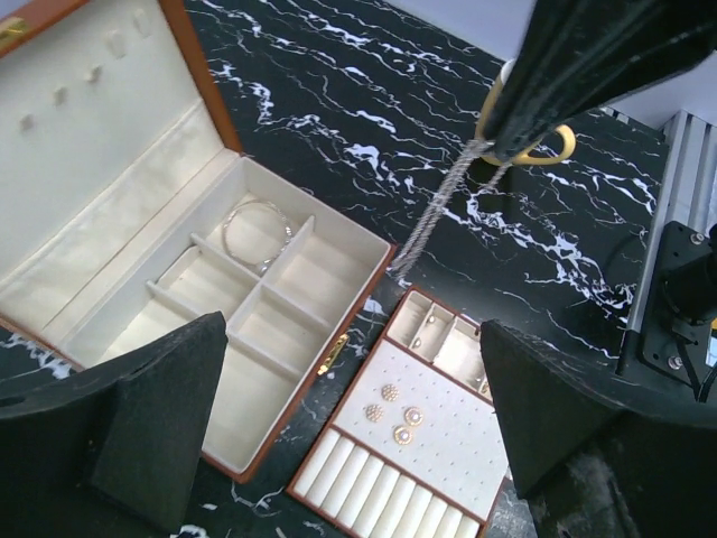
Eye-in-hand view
In a left-right mirrored copy of the photo, which side of the gold clasp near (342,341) is the box lid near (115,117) on, right or left?
Right.
To slide the gold clasp away from the box lid, which way should I push it, left or right, from the camera's view?
Right.
